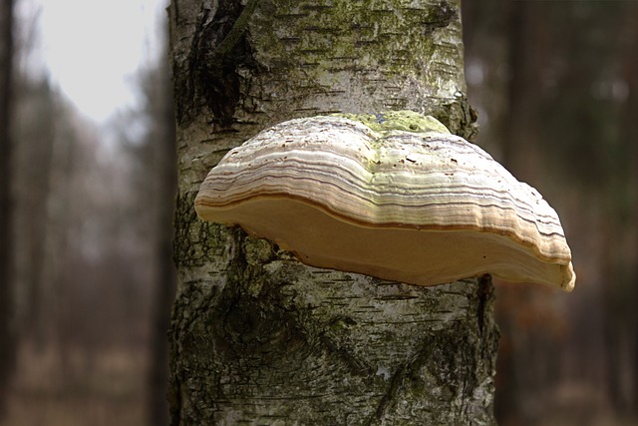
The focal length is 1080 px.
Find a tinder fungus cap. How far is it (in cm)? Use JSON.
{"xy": [387, 202], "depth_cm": 66.3}
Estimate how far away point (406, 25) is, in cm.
84.2
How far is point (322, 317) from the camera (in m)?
0.789
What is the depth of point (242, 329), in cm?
78.7
